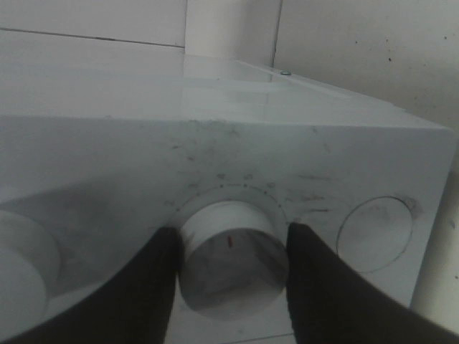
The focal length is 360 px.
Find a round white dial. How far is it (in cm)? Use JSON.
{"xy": [232, 261], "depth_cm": 11.2}
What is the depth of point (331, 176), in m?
0.134
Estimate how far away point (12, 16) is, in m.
0.686
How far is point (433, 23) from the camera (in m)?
0.181
